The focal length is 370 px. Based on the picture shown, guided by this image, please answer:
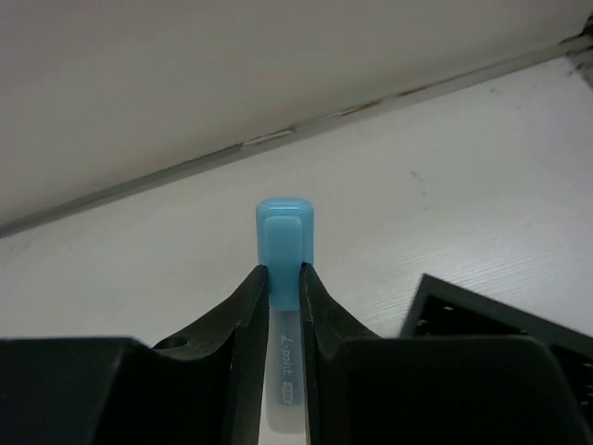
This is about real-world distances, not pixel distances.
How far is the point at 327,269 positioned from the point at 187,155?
307 mm

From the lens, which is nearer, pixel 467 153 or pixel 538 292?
pixel 538 292

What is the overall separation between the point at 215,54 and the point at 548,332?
0.451m

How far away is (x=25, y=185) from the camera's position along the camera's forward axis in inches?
22.74

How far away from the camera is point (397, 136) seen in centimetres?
52.8

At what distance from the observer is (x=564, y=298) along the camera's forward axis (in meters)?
0.389

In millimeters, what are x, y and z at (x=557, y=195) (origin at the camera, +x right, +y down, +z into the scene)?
(314, -36, 438)

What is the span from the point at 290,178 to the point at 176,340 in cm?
47.6

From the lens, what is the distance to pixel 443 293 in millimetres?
298

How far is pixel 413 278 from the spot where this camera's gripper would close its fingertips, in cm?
32.4

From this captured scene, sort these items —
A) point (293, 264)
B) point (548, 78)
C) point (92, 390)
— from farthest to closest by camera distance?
point (548, 78) > point (293, 264) > point (92, 390)

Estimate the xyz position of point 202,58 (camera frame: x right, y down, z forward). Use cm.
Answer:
(-12.0, -20.8, 45.5)

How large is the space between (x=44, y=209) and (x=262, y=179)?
40.0 cm

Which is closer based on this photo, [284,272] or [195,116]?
[284,272]

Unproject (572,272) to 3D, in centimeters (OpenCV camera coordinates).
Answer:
(30.2, 5.2, 39.9)

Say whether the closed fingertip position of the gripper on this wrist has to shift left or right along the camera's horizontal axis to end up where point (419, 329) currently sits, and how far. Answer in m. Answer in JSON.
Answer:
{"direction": "right", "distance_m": 0.103}

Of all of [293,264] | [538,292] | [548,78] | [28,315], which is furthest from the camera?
[28,315]

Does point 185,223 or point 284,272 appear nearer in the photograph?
point 284,272

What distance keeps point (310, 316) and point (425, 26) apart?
513 mm

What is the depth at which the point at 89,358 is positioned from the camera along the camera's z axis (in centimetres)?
3.2

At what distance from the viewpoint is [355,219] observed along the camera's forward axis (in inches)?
19.20

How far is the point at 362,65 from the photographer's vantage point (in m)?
0.515

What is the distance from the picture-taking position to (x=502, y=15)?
0.491 m

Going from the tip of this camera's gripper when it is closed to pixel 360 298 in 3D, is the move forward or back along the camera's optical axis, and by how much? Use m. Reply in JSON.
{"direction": "forward", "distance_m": 0.292}

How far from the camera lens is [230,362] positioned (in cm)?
6.4

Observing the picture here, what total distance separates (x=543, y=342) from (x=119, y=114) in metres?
0.541

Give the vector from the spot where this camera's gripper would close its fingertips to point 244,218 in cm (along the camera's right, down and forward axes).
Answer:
(-7.3, -2.9, 38.1)
